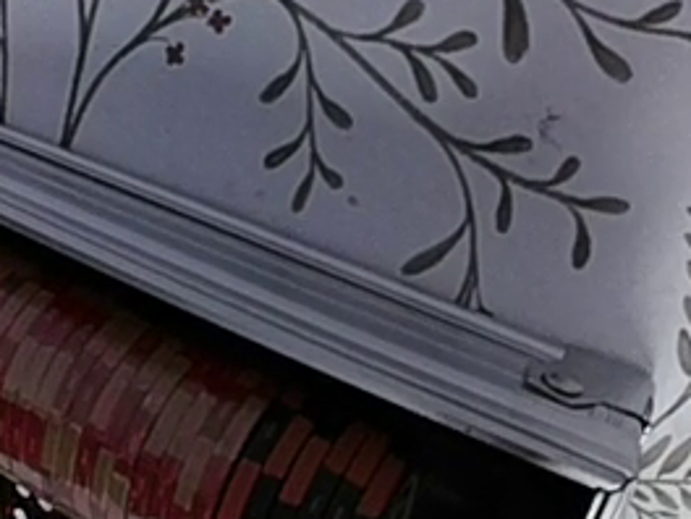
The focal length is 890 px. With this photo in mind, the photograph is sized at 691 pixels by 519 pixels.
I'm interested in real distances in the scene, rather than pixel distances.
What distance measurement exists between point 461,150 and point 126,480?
71 mm

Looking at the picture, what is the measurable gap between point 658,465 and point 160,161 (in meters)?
0.102

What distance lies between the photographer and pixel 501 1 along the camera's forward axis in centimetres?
12.8

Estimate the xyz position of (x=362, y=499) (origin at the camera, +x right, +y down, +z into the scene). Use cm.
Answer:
(0.2, 3.2, 11.7)

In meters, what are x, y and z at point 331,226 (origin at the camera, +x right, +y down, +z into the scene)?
(-0.002, -0.005, 0.150)

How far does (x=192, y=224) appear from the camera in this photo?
150 millimetres

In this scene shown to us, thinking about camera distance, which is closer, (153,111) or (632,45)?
(632,45)

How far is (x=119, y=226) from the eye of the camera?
0.135m

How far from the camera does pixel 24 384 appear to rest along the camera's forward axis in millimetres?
131

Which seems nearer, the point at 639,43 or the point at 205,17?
the point at 639,43

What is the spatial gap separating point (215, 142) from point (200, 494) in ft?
0.207

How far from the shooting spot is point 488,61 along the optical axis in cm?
13.2

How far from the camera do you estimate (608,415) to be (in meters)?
0.120

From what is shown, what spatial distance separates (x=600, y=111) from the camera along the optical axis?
0.127 m

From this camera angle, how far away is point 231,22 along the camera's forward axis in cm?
14.7

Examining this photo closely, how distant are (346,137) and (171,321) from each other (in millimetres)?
41

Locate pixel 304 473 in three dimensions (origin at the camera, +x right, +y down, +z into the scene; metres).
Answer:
(-0.006, 0.029, 0.120)

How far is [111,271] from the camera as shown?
130 mm

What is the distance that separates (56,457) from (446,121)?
3.12 inches

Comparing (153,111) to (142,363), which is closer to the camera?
(142,363)

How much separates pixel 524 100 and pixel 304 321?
0.153 feet
